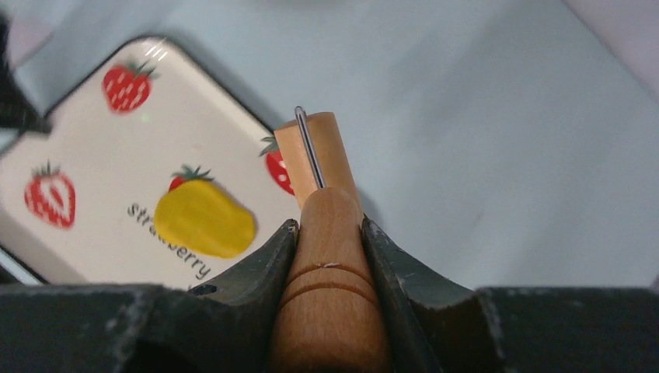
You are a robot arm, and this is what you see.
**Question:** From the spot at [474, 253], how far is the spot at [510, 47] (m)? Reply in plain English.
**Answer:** Going straight from the spot at [474, 253] to the spot at [510, 47] covers 0.275 meters.

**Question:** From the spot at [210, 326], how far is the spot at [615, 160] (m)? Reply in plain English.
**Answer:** Going straight from the spot at [210, 326] to the spot at [615, 160] covers 0.573 meters.

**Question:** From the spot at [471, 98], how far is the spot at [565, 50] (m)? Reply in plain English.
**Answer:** Going straight from the spot at [471, 98] to the spot at [565, 50] covers 0.161 meters.

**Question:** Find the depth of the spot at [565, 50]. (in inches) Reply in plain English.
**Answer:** The spot at [565, 50] appears at a camera distance of 17.8 inches.

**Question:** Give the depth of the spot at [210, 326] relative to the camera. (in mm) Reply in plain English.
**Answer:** Measured from the camera, the spot at [210, 326] is 48 millimeters away.

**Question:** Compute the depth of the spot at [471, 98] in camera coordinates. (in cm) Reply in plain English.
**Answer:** From where the picture was taken, the spot at [471, 98] is about 42.5 centimeters away.

